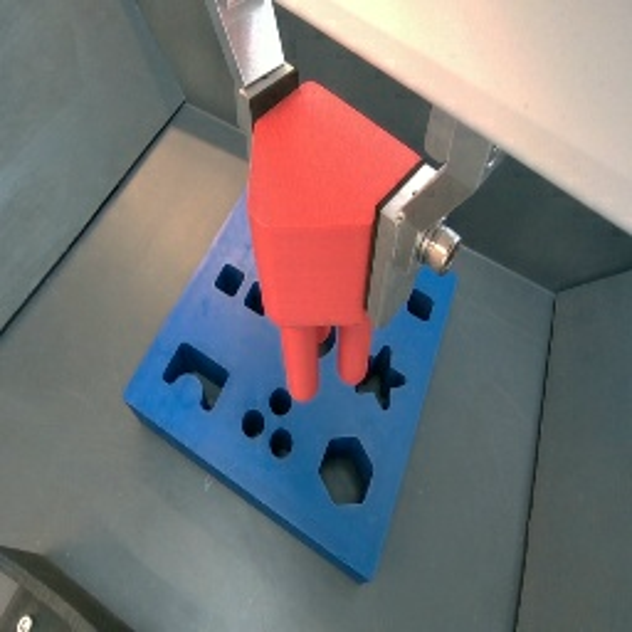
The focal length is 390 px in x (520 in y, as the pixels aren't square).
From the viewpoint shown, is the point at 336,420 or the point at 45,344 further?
the point at 45,344

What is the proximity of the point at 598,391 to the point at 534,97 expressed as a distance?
0.375 metres

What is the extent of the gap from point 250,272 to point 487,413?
25.7 cm

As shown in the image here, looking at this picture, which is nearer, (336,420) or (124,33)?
(336,420)

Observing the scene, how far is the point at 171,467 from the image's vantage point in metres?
0.349

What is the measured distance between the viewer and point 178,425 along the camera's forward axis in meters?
0.313

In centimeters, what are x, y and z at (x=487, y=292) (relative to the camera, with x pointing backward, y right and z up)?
(-43.8, 20.4, 2.0)

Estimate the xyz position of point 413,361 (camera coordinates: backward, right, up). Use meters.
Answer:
(-0.346, 0.094, -0.031)

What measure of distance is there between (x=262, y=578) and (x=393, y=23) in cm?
32.5

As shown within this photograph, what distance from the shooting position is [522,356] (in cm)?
41.0

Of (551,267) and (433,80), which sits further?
(551,267)

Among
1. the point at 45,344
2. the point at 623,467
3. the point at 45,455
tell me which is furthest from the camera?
the point at 45,344

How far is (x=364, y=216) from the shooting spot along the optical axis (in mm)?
108

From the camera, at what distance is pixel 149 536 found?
1.071 feet

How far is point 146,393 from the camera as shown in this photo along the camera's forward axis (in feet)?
1.058

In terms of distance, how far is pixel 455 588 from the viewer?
12.72 inches

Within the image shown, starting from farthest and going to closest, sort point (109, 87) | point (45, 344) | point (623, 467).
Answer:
point (109, 87), point (45, 344), point (623, 467)

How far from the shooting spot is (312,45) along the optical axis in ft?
1.385

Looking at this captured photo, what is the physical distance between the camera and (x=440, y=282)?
37.9cm

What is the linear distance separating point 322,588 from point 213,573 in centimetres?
9.1

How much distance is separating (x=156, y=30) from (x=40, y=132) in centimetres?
17.8

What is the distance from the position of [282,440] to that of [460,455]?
0.563 feet

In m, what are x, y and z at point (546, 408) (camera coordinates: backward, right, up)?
(-0.380, 0.237, -0.069)
